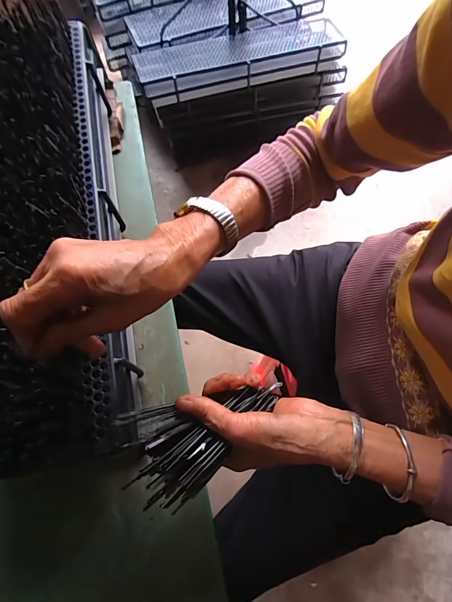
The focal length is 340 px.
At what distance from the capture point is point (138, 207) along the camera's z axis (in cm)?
53.0

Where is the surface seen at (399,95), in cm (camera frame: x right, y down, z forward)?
(12.7, -14.5, 25.3)

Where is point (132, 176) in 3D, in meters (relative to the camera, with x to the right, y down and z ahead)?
(-0.136, -0.182, 0.559)

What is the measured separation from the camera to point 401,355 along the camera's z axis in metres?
0.327

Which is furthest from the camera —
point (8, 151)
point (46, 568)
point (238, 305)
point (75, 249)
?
point (238, 305)

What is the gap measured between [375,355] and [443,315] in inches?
4.55

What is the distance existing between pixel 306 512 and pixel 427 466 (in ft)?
0.848

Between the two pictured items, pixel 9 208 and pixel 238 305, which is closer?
pixel 9 208

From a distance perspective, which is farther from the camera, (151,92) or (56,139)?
(151,92)

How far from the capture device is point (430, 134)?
0.854 feet

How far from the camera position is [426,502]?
0.808 ft

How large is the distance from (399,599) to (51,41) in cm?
128.0

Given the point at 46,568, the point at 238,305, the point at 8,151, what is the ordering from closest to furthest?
the point at 46,568, the point at 8,151, the point at 238,305

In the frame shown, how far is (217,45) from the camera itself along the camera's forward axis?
44.09 inches

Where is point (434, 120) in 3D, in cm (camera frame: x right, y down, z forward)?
(15.1, -12.7, 24.8)

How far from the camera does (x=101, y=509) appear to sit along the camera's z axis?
37.3cm

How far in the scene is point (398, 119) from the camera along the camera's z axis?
0.267 metres

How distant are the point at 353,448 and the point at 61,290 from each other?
239mm

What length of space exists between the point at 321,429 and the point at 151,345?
258 millimetres

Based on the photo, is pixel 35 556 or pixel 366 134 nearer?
pixel 366 134

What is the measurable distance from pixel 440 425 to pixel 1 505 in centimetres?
46.7

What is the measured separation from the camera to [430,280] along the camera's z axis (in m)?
0.266

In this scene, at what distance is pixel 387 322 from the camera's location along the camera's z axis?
13.77 inches
